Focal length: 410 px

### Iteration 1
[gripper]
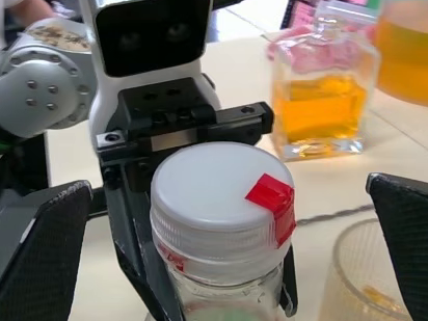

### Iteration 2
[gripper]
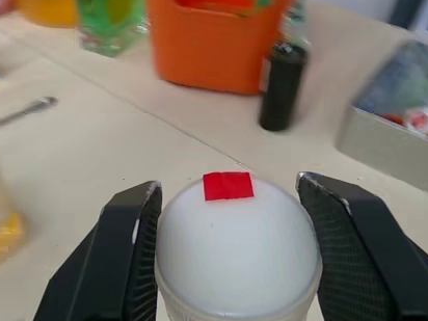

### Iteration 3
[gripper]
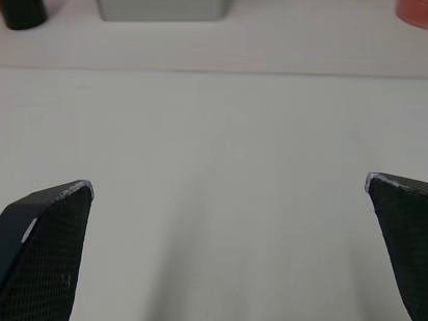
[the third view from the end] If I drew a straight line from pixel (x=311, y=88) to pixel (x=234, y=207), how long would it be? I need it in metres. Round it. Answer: It comes to 0.34 meters.
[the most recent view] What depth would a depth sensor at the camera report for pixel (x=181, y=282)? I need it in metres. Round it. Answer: About 0.16 meters.
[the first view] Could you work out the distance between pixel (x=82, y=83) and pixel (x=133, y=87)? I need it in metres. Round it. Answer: Best guess: 0.09 meters.
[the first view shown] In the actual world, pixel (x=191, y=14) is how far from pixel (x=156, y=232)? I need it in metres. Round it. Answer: Just about 0.07 meters.
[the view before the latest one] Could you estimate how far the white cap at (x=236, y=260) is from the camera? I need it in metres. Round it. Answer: The white cap at (x=236, y=260) sits about 0.08 meters away.
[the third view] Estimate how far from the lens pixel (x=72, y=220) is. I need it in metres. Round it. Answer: Approximately 0.09 meters.
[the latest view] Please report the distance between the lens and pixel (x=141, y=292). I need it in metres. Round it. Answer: Maybe 0.15 meters.
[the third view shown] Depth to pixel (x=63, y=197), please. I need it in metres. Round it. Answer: Somewhere near 0.08 meters.
